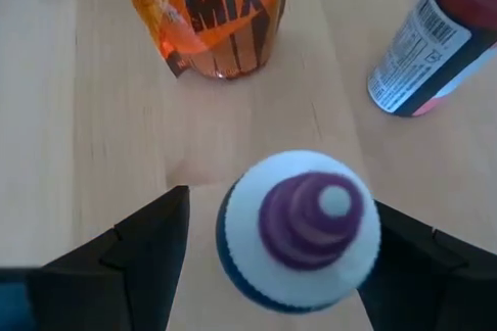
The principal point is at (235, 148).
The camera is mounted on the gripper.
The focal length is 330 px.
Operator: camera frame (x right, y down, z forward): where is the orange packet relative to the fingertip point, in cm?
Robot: (-2.0, -7.5, 2.4)
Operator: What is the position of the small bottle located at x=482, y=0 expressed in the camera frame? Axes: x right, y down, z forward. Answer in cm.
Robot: (7.1, -4.1, 9.3)
